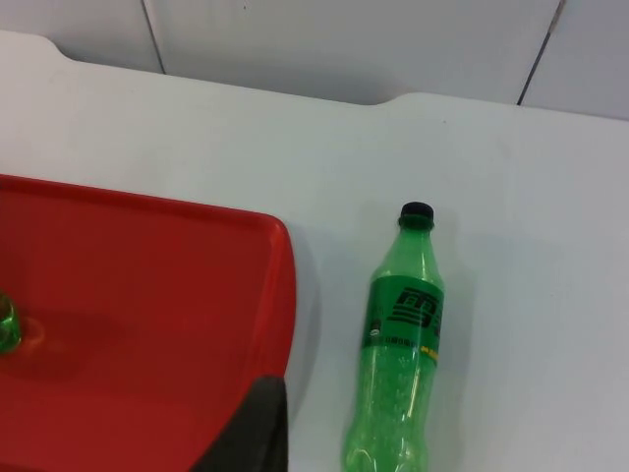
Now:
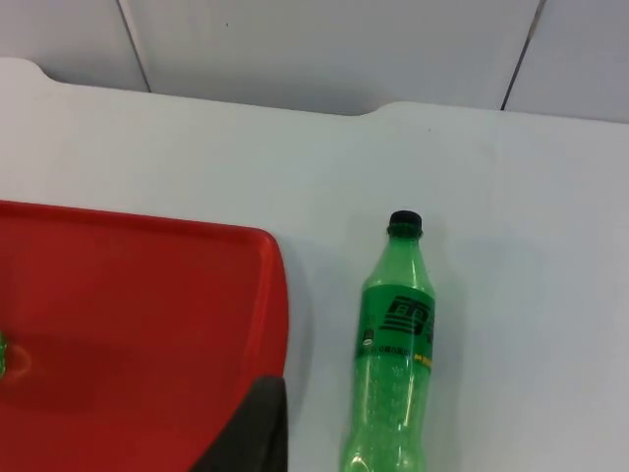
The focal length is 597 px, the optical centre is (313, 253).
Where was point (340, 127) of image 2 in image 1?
[354, 116]
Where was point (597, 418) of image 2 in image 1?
[601, 418]
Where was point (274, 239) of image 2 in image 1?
[284, 226]
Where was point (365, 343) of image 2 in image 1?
[371, 333]
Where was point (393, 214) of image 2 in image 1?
[405, 206]
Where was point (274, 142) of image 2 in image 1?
[287, 128]
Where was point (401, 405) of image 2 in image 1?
[406, 396]
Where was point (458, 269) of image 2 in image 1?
[468, 264]
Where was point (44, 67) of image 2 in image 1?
[59, 44]
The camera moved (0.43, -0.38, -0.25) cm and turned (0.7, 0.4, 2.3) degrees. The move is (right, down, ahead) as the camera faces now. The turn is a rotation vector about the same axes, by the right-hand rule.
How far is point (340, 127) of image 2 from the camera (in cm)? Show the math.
In image 1: (354, 116)
Lens distortion: small
Without the rotation = (354, 116) rotated by (-0.7, -0.4, -2.3) degrees = (344, 122)
Disparity in y = 122 − 127 = -5 px, too small to triangulate
Depth ≈ 63.4 cm
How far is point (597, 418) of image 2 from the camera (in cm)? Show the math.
In image 1: (601, 418)
Lens distortion: small
Without the rotation = (601, 418) rotated by (-0.7, -0.4, -2.3) degrees = (603, 414)
Disparity in x = 603 − 597 = 6 px, too small to triangulate
Depth ≈ 48.2 cm
